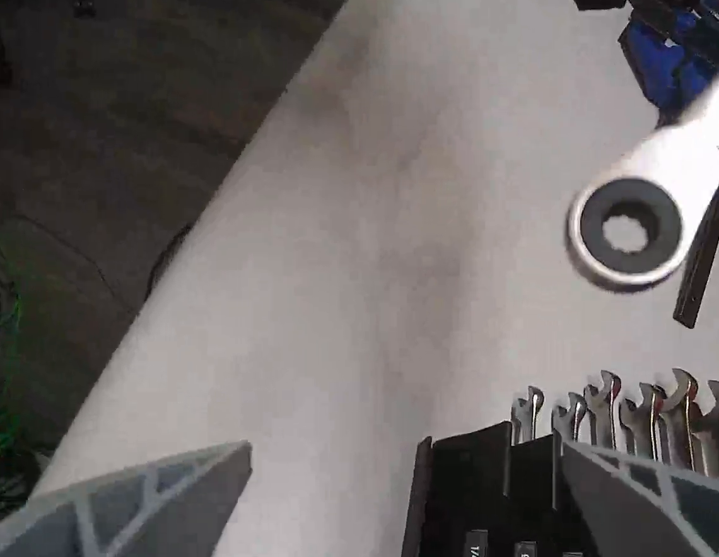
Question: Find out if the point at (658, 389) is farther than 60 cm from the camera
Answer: nope

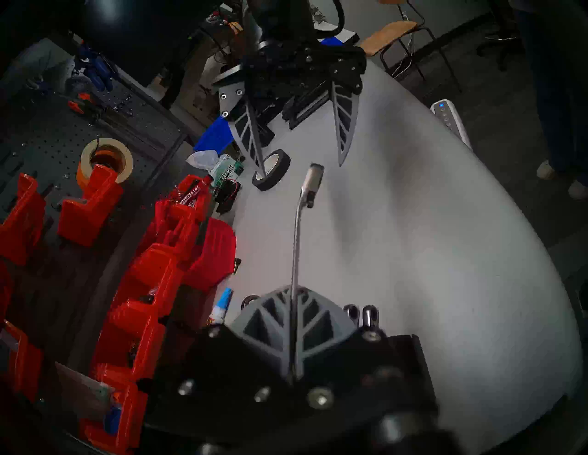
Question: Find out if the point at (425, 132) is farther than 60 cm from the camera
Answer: nope

